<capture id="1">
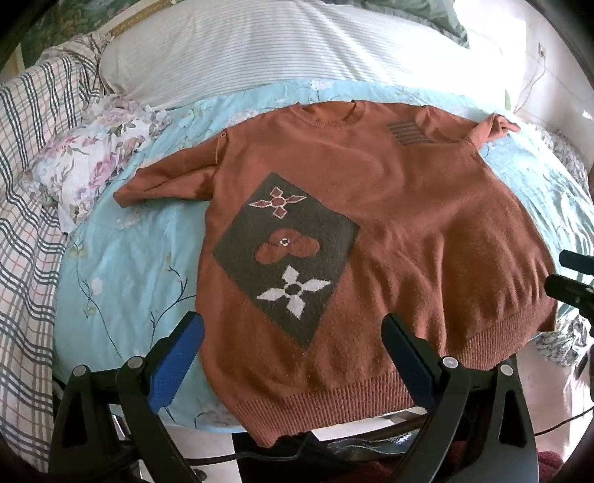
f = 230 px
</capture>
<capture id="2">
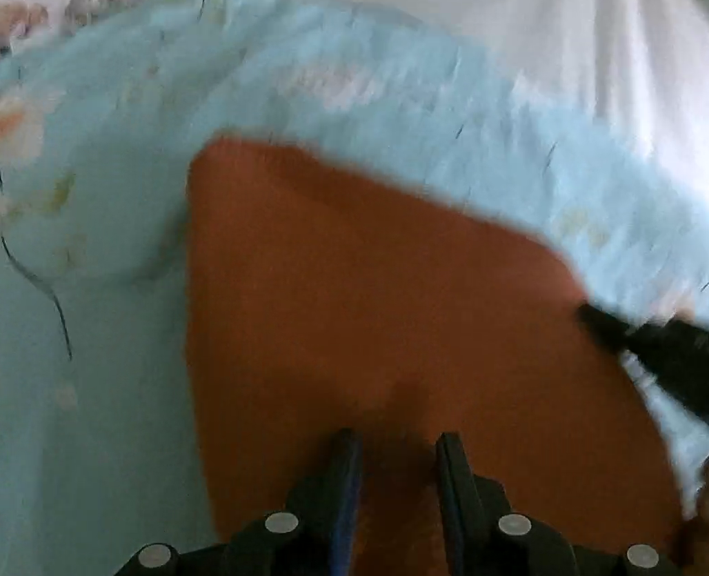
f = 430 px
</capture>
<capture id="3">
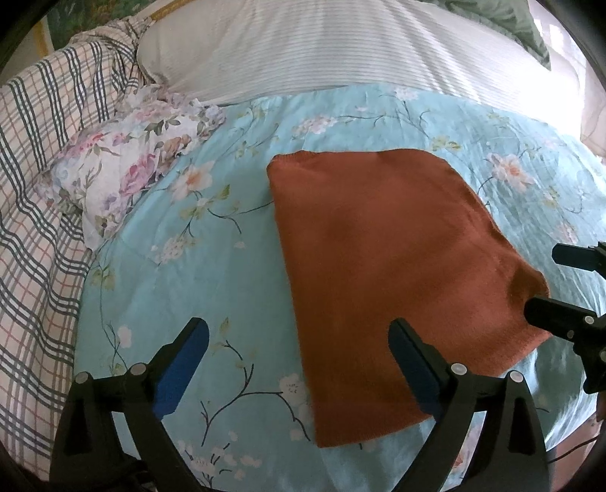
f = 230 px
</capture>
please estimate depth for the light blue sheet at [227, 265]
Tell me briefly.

Estimated at 251 mm.

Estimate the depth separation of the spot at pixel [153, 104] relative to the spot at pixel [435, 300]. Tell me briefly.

254 mm.

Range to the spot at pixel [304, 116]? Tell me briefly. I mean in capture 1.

About 416 mm from the camera.

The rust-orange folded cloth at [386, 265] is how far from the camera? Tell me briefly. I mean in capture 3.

Around 179 mm.

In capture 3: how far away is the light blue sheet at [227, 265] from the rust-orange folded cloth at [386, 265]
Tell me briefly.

They're about 166 mm apart.

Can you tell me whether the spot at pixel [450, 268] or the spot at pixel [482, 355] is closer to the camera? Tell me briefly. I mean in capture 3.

The spot at pixel [482, 355] is closer to the camera.

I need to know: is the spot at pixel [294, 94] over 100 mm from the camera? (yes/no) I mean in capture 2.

yes

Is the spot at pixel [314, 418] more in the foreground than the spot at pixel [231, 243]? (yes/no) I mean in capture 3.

yes

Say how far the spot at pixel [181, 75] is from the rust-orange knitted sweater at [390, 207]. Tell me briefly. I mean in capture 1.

That's roughly 636 mm.

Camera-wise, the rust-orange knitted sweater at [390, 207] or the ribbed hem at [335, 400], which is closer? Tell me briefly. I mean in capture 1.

Closer: the ribbed hem

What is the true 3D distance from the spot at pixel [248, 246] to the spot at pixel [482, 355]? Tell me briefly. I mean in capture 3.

It comes to 254 mm.

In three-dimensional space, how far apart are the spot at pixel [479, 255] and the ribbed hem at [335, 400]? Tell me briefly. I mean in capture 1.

224 mm

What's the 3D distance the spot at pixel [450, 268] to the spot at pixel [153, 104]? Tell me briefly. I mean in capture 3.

It's about 668 mm.

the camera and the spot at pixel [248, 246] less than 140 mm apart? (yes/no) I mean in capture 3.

no

